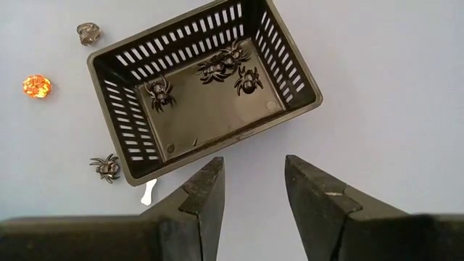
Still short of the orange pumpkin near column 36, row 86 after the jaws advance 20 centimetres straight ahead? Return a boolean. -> false
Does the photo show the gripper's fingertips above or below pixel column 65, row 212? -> In the photo, the gripper's fingertips are above pixel column 65, row 212.
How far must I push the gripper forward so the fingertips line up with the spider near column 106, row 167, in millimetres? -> It's 103 millimetres.
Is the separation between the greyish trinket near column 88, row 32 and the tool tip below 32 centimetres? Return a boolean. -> true
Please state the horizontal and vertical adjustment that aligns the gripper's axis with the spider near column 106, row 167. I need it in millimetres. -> You'd move 130 millimetres to the left and 56 millimetres down.
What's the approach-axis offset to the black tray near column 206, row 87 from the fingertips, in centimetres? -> About 13.7 centimetres.
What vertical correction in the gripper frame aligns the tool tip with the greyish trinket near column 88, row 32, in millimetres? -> Shift 65 millimetres up.
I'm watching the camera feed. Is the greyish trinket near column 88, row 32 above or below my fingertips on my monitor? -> The greyish trinket near column 88, row 32 appears above the fingertips in the image.
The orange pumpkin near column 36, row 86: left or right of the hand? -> Going by the photo, left.
